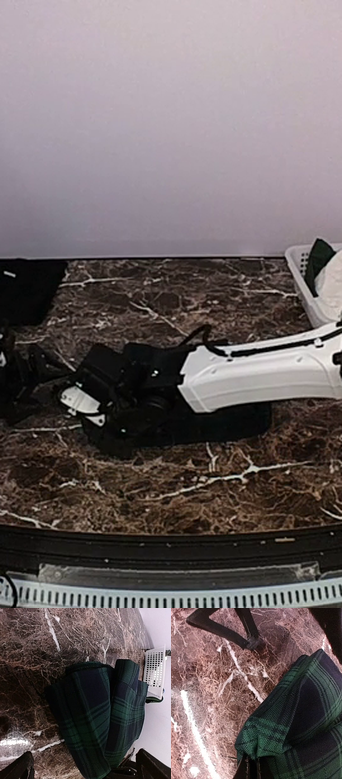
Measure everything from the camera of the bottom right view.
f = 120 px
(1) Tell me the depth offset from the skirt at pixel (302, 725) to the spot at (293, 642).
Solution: about 0.071 meters
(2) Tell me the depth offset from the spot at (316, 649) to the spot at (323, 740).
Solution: about -0.081 meters
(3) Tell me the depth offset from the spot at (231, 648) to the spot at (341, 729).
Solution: about -0.054 meters
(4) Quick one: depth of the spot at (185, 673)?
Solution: about 0.142 meters
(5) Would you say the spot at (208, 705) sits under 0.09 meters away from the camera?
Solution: no
